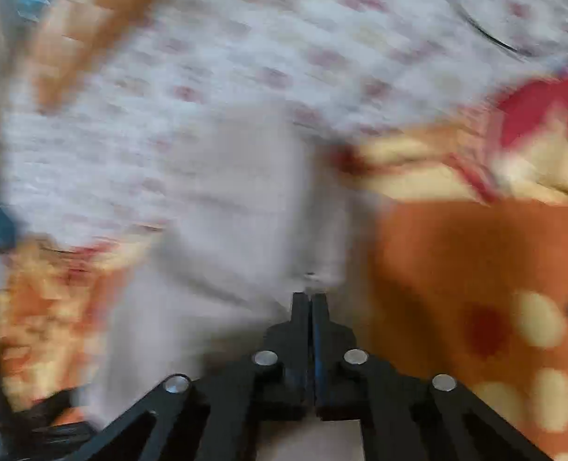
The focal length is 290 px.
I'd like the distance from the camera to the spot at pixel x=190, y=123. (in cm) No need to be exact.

35

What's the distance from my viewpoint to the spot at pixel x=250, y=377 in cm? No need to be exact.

7

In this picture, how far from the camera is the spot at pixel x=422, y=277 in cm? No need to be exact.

18

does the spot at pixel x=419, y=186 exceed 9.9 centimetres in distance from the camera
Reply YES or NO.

YES

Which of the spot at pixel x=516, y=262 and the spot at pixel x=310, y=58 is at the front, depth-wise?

spot at pixel x=516, y=262

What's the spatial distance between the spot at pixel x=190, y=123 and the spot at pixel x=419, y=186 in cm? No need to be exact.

29

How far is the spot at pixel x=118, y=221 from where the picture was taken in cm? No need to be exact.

47

